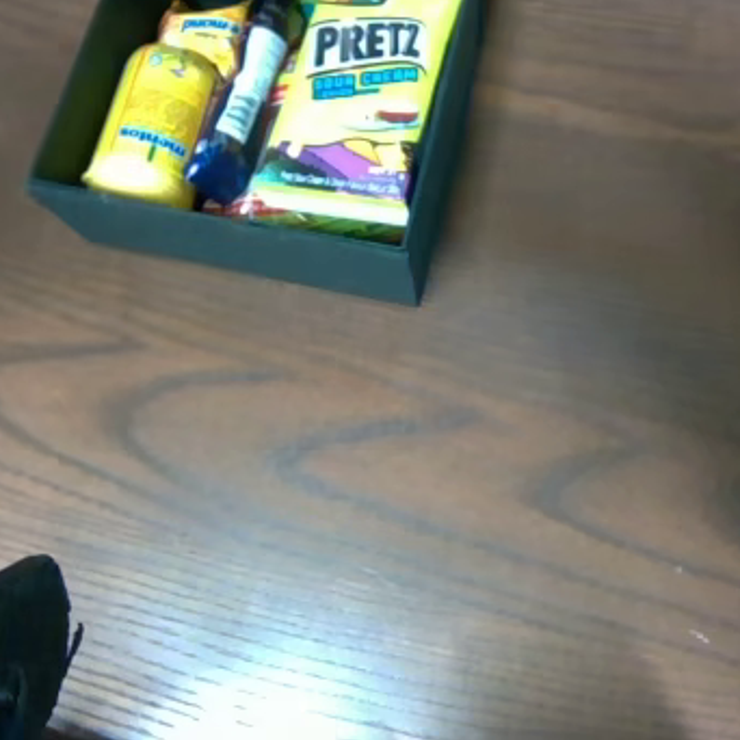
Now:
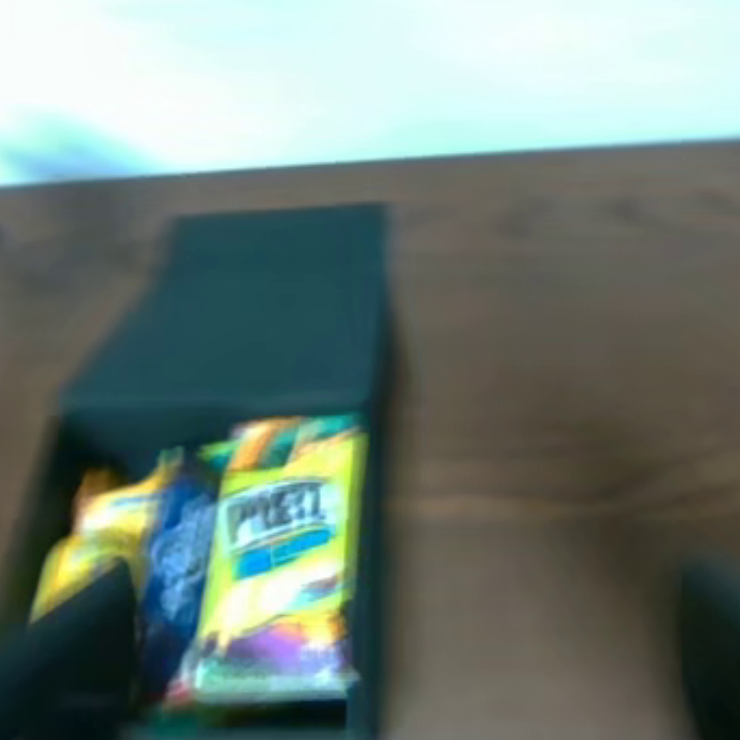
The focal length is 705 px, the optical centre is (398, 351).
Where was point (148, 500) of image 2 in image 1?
[231, 28]
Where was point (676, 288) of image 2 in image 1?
out of view
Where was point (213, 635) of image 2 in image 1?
[283, 145]
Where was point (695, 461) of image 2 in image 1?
out of view
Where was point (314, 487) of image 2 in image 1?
[409, 28]
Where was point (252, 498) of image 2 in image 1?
[342, 29]
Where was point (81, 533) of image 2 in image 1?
[164, 44]
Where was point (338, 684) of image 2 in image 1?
[402, 209]
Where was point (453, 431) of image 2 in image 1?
[561, 33]
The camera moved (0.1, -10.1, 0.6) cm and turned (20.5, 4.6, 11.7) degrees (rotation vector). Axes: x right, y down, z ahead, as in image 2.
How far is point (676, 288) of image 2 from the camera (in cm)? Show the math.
Same point in image 1: out of view, so can't triangulate
Depth by eye ≈ 53.5 cm
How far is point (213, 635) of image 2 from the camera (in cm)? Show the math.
Same point in image 1: (283, 145)
Lens distortion: small
Corrected for the turn = (283, 145) rotated by (-20.5, -4.6, -11.7) degrees = (215, 433)
Parallax in y = 433 - 635 = -202 px
Pixels from centre = 433 - 351 = 82 px
Depth = (focal length × move down - pixels from centre × move ahead) / parallax = (705 × (-10.1) - 82 × 0.6) / (-202) = (-7120.5 - 49.2) / (-202) = -7169.7 / (-202) = 35.5 cm
